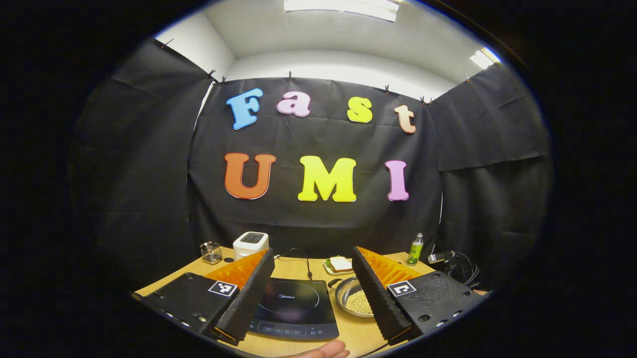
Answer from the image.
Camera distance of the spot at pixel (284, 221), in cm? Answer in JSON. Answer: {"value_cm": 84.9}
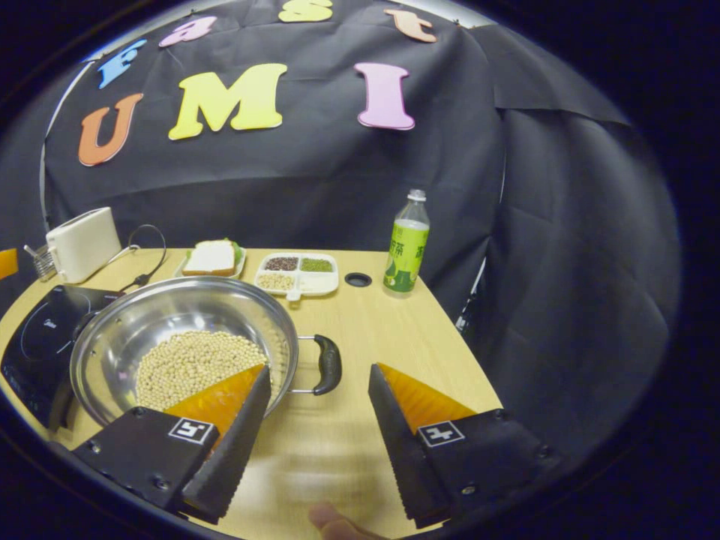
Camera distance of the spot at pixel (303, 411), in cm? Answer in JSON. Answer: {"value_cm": 20.9}
